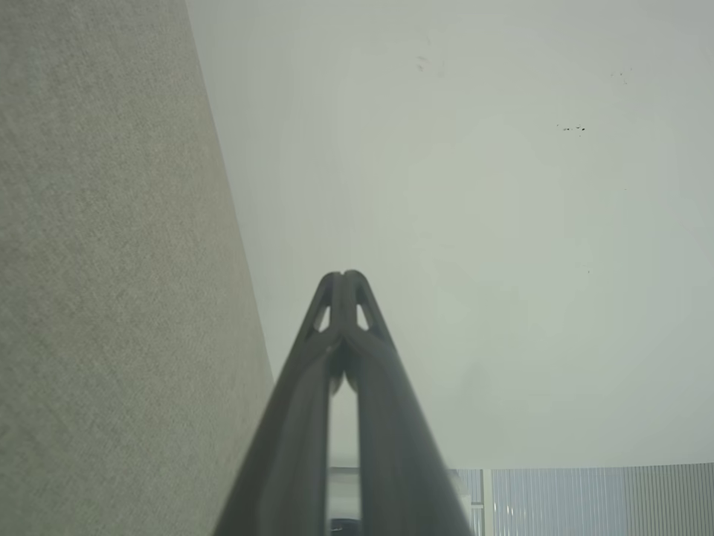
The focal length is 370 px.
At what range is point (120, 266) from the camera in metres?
0.196

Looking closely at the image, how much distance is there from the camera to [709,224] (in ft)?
1.770

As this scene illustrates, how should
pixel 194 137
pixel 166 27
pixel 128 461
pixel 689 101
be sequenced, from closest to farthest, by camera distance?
1. pixel 128 461
2. pixel 166 27
3. pixel 194 137
4. pixel 689 101

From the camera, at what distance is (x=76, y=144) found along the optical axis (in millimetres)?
164

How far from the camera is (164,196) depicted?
238 mm

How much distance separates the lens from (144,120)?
0.701ft

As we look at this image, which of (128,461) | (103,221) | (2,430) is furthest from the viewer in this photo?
(128,461)

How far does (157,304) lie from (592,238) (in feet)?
1.970

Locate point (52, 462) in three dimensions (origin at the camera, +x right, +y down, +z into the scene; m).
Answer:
(-0.138, 0.089, 0.161)

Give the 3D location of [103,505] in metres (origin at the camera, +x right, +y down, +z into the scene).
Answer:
(-0.136, 0.128, 0.192)

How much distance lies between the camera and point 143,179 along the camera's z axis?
8.46 inches

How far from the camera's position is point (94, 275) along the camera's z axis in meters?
0.179

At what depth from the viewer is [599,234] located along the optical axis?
55.5 cm

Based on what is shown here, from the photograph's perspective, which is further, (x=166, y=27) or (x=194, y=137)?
(x=194, y=137)

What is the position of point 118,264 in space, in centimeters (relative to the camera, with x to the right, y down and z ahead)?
(-12.9, -0.2, 19.5)

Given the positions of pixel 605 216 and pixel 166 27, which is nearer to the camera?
pixel 166 27

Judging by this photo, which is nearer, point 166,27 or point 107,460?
point 107,460

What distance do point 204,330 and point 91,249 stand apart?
5.55 inches

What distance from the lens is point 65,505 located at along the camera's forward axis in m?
0.168

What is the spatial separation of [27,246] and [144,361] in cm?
10.1

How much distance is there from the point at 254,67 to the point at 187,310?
0.367 meters

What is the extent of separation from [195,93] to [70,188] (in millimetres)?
156

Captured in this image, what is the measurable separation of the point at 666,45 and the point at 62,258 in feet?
2.220
